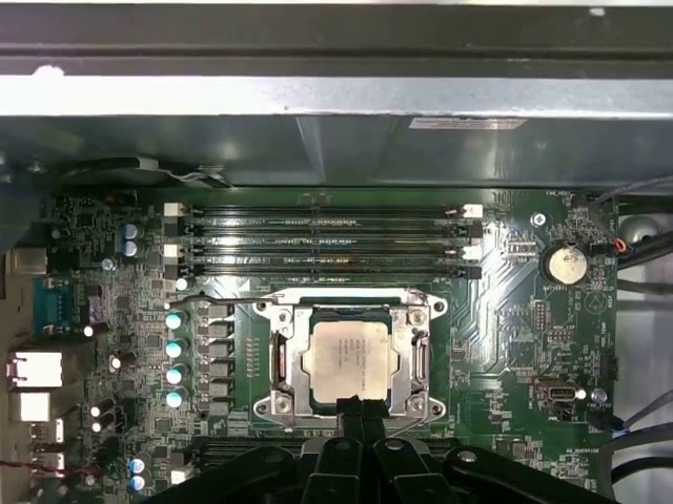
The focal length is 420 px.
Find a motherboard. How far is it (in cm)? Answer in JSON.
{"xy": [208, 319], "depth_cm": 22.5}
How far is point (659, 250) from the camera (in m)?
0.230
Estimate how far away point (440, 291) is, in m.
0.224
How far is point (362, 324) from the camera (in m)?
0.217
